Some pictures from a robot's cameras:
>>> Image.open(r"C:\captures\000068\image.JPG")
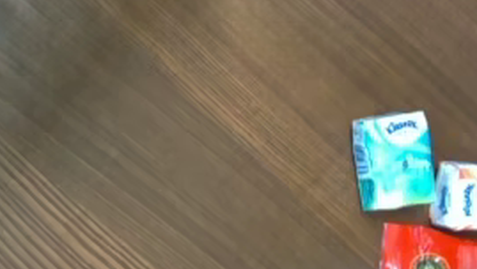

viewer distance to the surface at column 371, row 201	47.4 centimeters
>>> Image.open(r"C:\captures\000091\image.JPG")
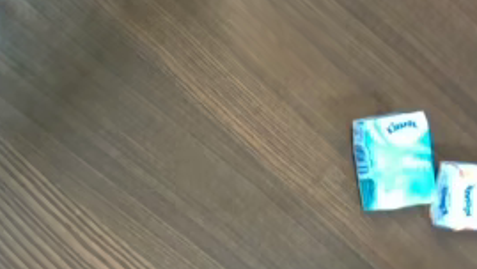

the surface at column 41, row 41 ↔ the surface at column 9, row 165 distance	9.6 centimeters
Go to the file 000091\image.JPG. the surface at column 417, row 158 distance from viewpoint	47.6 centimeters
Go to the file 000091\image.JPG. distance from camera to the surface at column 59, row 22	42.2 centimeters
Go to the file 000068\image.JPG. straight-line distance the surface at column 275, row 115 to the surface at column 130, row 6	14.3 centimeters
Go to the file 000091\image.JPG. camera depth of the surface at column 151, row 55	44.4 centimeters
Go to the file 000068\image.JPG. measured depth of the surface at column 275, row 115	47.3 centimeters
